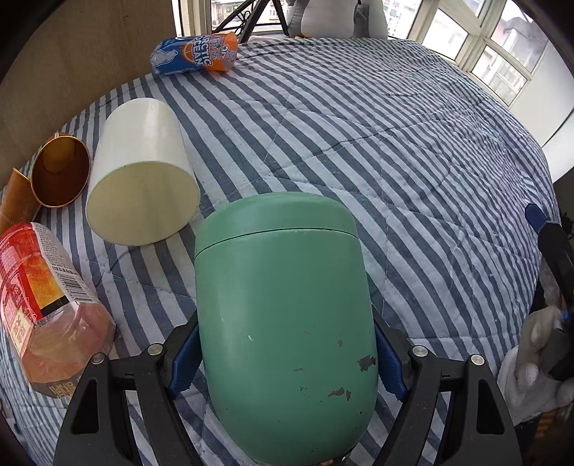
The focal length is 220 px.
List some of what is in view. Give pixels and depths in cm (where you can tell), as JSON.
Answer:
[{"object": "green cup", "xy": [283, 323], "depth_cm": 7.1}, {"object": "white cup", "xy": [140, 158], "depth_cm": 8.4}, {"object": "copper cup", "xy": [59, 172]}, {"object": "red-labelled bottle", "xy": [43, 305]}, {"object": "orange-and-blue can", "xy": [196, 54]}, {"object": "striped quilt", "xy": [395, 151], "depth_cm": 19.9}]

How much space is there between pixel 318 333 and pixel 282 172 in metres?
0.135

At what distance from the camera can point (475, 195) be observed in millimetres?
195

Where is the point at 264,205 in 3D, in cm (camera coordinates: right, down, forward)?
(-0.8, -1.4, 8.1)

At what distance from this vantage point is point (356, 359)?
72mm

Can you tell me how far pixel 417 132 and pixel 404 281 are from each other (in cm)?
20.5

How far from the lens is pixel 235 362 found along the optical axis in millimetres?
70

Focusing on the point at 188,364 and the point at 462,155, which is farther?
the point at 462,155

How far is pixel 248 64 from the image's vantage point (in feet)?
0.831

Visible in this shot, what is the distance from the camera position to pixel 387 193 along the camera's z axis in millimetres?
174

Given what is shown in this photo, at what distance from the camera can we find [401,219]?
16.5 cm

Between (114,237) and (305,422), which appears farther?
(114,237)

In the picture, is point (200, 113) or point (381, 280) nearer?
point (381, 280)

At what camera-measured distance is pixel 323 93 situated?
0.228m

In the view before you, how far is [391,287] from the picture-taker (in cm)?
14.2

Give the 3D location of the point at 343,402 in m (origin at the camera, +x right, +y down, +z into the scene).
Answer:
(0.021, 0.060, 0.066)

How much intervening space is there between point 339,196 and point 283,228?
0.102m

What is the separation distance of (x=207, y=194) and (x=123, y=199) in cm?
7.1
